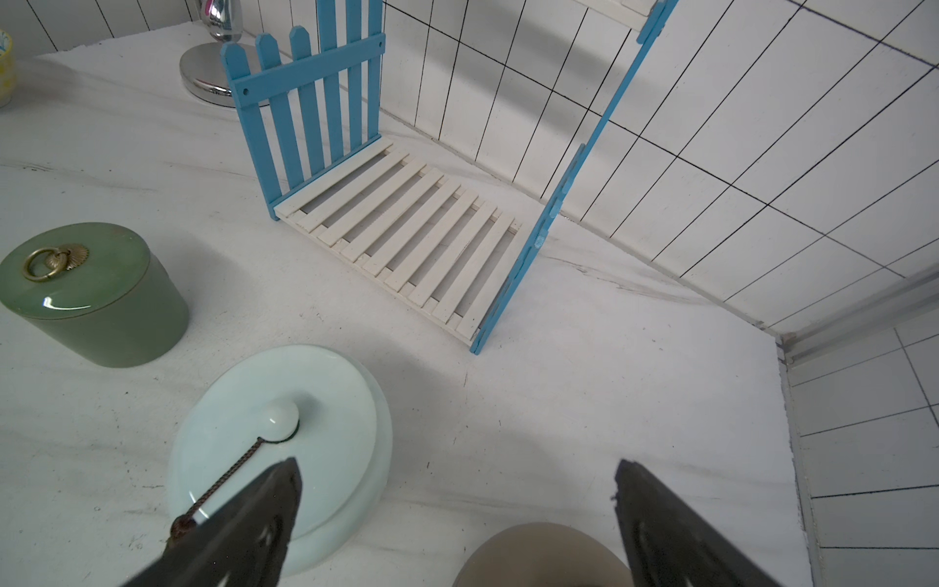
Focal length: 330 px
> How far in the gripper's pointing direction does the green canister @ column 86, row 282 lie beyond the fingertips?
141 millimetres
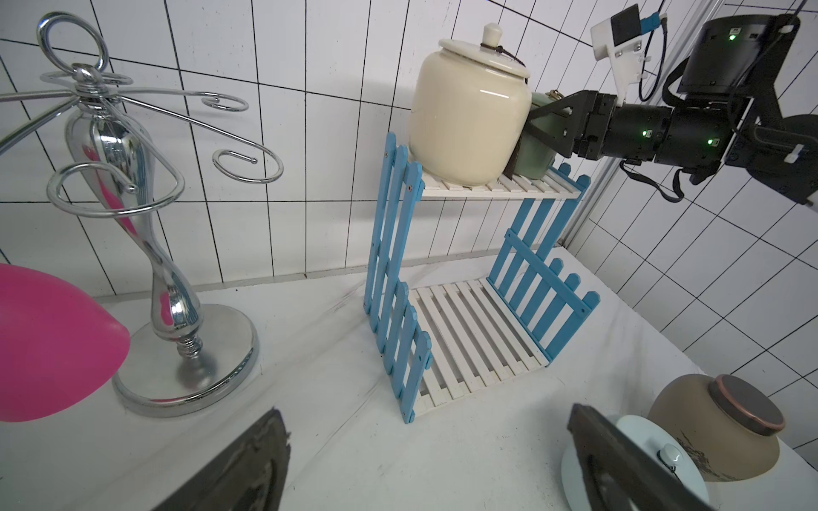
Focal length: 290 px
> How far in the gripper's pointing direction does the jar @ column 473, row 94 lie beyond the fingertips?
237 millimetres
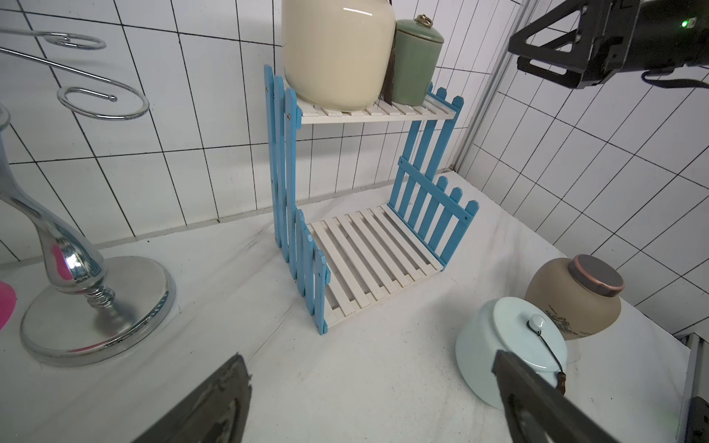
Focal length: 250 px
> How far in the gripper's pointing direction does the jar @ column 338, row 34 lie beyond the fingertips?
230 millimetres
